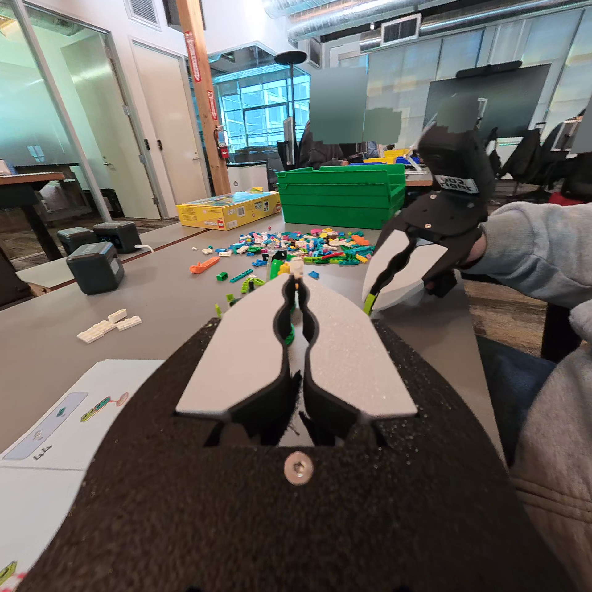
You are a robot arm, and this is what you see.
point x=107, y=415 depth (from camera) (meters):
0.19
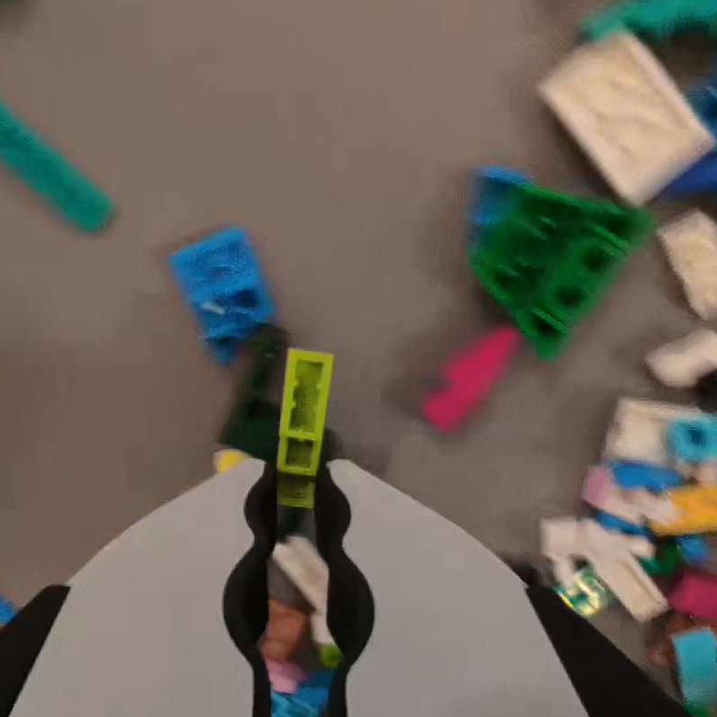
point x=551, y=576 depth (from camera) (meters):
0.17
